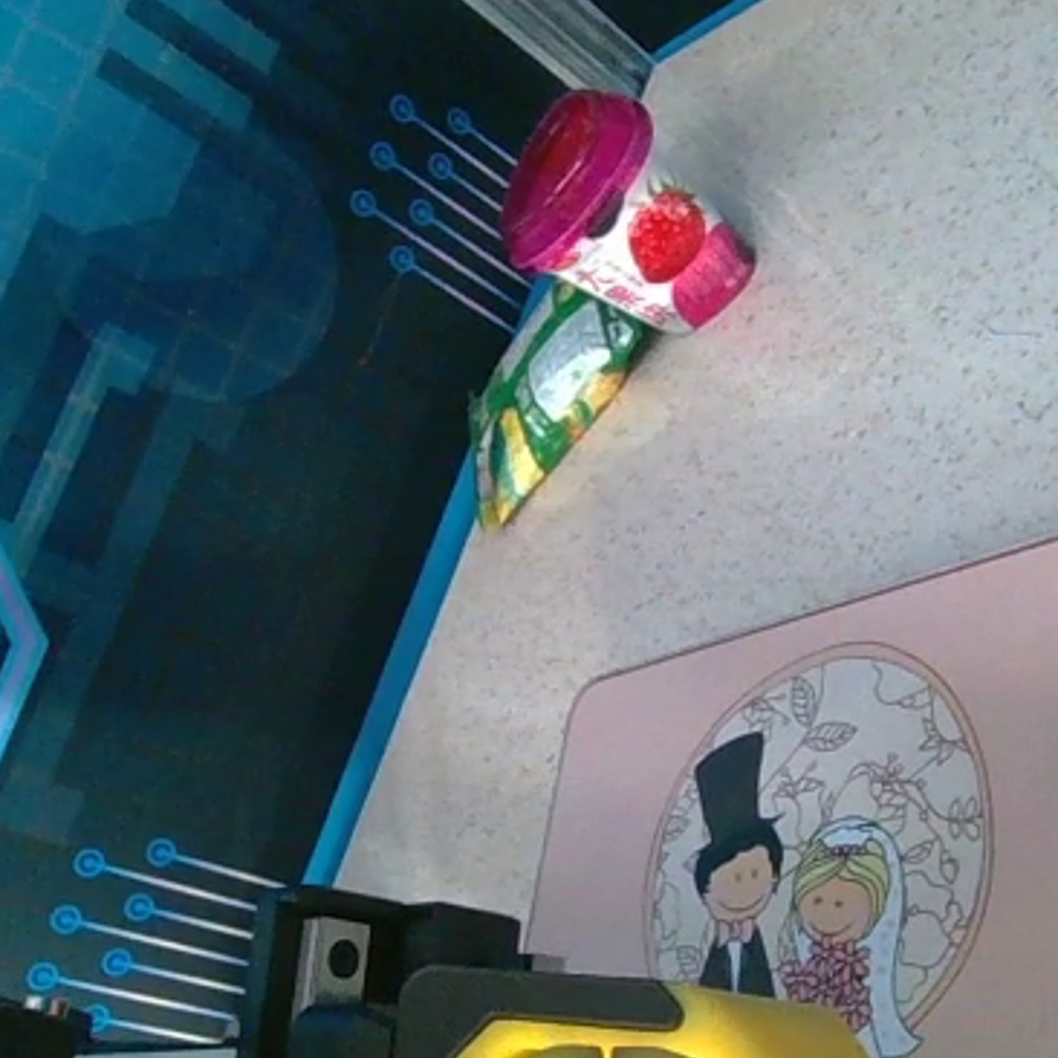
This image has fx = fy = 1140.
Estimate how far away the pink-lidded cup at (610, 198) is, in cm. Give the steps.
Actual size ≈ 12.9 cm
Endpoints: (518, 160), (753, 259)
Size in pixels = √((753 - 518)² + (259 - 160)²) = 255 px
Distance = focal length · actual size / size in pixels = 1140 · 12.9 / 255 = 57.7 cm
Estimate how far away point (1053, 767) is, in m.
0.248
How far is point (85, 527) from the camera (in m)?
0.683
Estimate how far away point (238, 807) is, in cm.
75.0
